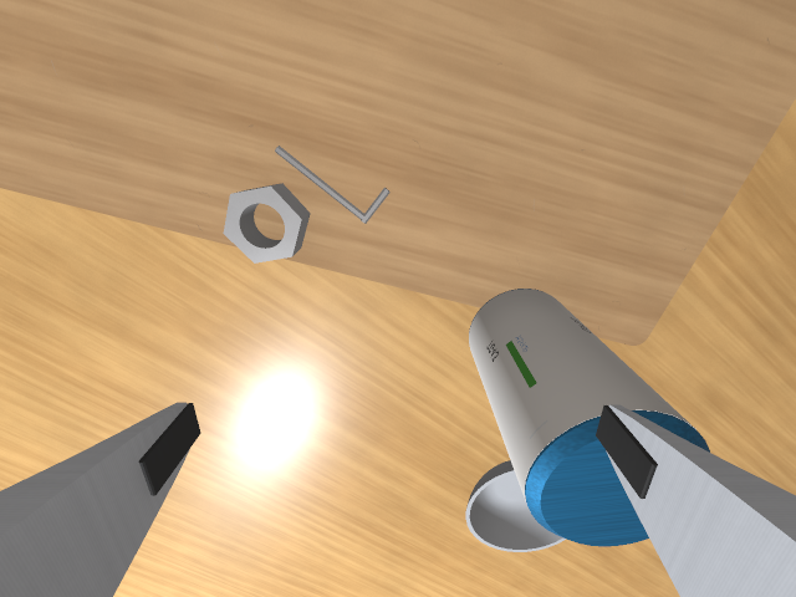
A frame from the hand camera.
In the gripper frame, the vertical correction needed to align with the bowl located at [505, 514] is twenty-two centimetres down.
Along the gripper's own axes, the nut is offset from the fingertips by nine centimetres to the left, two centimetres up and thirteen centimetres forward.
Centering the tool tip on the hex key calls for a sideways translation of four centimetres to the left.
